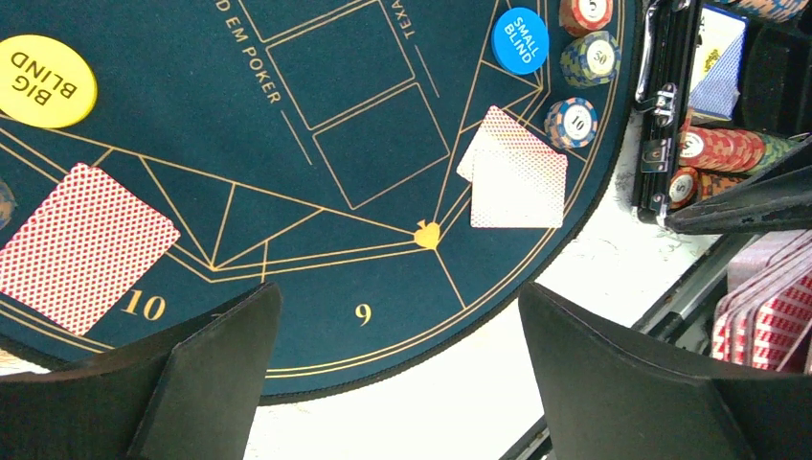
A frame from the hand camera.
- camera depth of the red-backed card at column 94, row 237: 25.3 cm
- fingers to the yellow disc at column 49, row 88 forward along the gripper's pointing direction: 13.3 cm
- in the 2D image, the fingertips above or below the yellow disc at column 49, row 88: below
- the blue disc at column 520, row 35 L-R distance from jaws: 9.0 cm right
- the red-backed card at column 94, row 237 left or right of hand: left
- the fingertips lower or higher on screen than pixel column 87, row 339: higher
